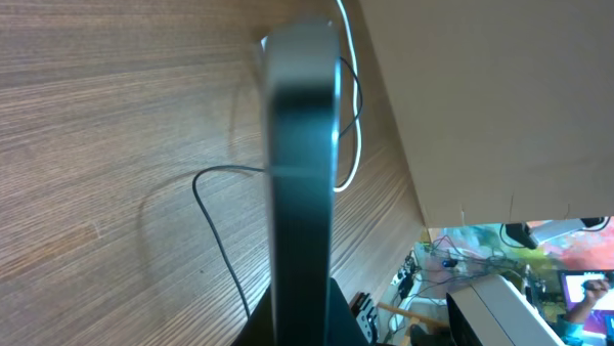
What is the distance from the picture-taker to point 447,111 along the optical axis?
80.9 centimetres

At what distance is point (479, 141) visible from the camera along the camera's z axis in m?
0.794

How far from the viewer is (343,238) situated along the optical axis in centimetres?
64.9

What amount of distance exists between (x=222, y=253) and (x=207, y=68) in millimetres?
258

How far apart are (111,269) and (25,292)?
69mm

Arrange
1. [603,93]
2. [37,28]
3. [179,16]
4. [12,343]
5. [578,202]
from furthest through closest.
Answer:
[578,202]
[603,93]
[179,16]
[37,28]
[12,343]

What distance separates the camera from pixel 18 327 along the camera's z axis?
0.282m

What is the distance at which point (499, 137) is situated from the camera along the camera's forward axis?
765 millimetres

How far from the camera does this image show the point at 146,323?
0.359 meters

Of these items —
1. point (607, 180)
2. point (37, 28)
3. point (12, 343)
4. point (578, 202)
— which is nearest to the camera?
point (12, 343)

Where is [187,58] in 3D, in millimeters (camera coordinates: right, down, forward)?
(-161, -154, 446)

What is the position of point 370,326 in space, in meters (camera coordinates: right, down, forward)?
(0.123, 0.295, 0.635)

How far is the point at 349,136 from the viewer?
28.24 inches

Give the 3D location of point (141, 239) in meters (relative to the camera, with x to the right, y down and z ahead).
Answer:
(-0.184, 0.074, 0.368)

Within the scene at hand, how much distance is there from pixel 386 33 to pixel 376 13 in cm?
5.5

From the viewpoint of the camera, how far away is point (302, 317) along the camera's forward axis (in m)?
0.060

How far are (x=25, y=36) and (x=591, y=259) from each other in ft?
8.621

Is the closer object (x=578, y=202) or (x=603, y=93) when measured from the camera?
(x=603, y=93)

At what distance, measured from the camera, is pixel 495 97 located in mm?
740

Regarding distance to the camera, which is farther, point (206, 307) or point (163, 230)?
point (206, 307)

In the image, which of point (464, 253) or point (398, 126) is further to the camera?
point (464, 253)

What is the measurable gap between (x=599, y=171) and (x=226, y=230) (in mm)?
758

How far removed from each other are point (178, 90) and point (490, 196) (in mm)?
759
